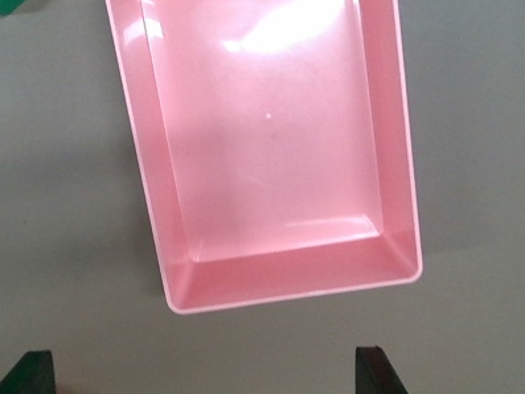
> The pink bin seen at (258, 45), left or right of the fingertips, and how much, in cm? No need to be exact.
3 to the right
> Is the gripper going to be short of the pink bin even after moving 20 cm in the direction it points?
yes
